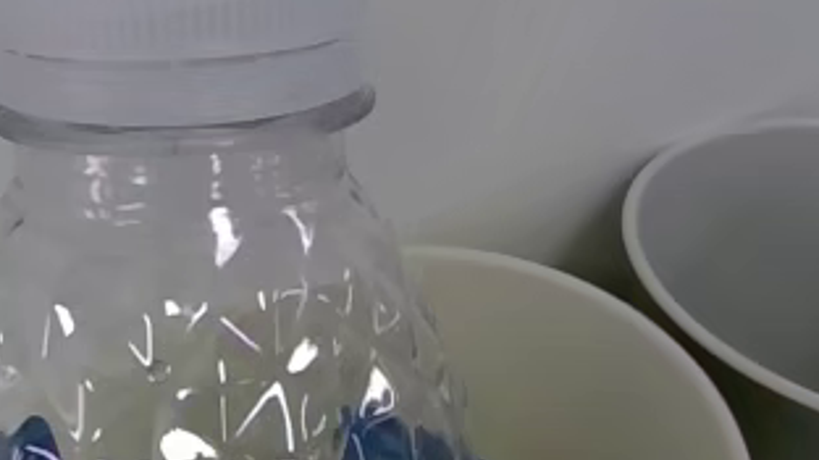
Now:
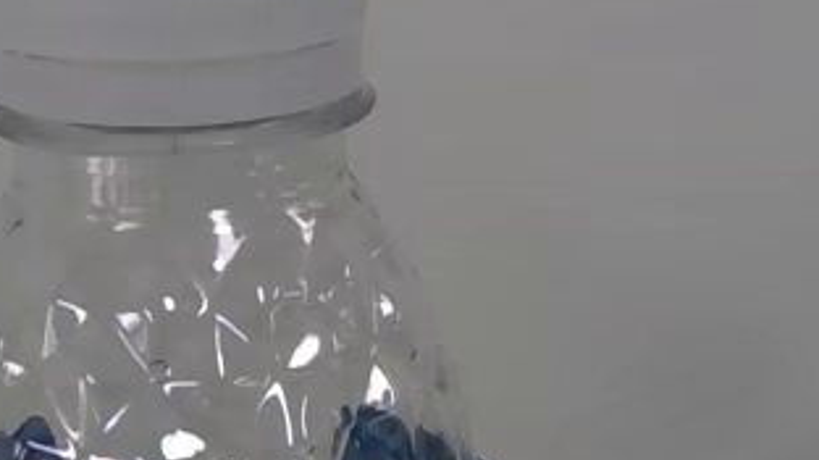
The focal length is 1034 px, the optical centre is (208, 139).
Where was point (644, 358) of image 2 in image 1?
[703, 25]
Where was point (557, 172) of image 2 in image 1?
out of view
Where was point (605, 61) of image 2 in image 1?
out of view
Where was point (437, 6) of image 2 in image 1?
out of view
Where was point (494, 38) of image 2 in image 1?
out of view
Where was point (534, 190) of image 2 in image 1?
out of view
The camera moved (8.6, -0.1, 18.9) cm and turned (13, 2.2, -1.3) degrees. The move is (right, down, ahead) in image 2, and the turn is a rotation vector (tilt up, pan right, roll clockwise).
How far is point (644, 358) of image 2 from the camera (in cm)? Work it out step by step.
Match in image 1: (703, 25)
Lens distortion: small
Without the rotation = (703, 25) rotated by (-13, -2.2, 1.3) degrees = (656, 271)
Parallax in y = 271 - 358 = -87 px
Pixels from centre = 271 - 139 = 132 px
Depth = (focal length · move down - pixels from centre · move ahead) / parallax = (1034 · (-0.1) - 132 · 18.9) / (-87) = (-103.4 - 2494.8) / (-87) = -2598.2 / (-87) = 29.9 cm
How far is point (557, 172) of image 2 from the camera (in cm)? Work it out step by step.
Match in image 1: out of view, so can't triangulate
Depth ≈ 26.4 cm
